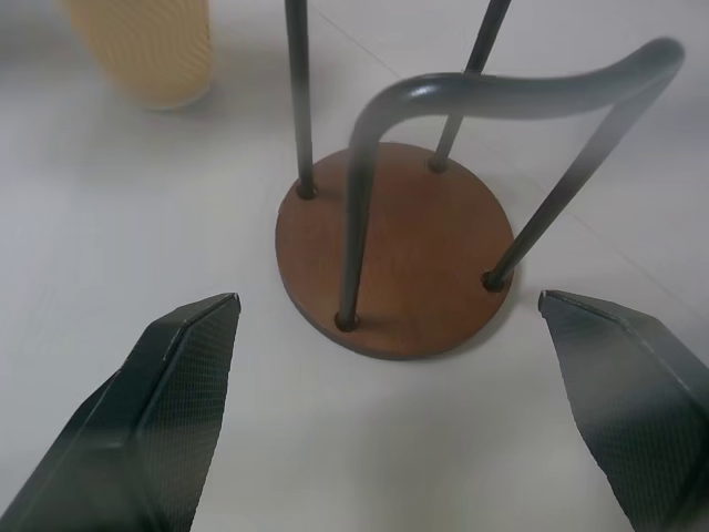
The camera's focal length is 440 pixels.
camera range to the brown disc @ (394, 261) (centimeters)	19.3
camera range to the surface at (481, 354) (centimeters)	18.3
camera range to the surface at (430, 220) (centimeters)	20.5
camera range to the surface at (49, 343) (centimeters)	17.2
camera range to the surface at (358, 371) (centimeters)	17.7
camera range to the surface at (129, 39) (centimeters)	18.8
